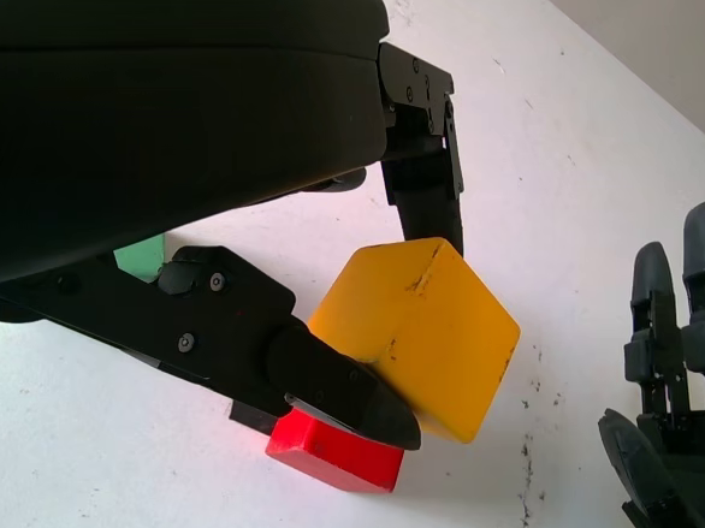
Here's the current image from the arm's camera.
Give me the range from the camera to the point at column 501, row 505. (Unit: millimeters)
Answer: approximately 280 millimeters
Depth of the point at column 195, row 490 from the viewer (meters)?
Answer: approximately 0.215 meters
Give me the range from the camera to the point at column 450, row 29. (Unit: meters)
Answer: approximately 0.424 meters
